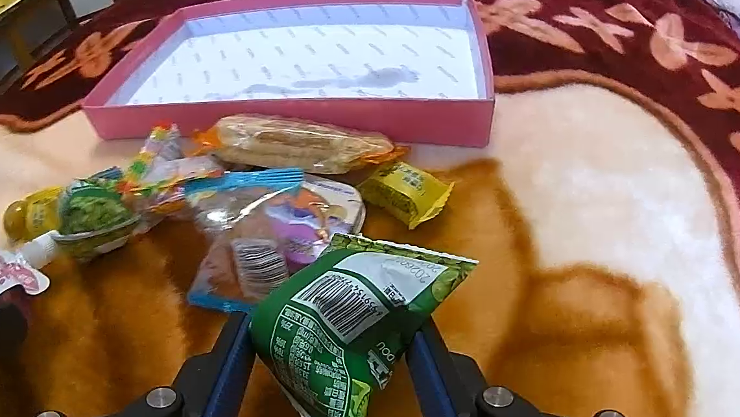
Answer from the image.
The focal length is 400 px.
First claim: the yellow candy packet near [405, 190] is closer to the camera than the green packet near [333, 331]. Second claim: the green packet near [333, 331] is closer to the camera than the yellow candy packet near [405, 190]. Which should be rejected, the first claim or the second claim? the first claim
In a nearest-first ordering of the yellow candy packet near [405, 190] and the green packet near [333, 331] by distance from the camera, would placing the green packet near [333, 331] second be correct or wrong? wrong
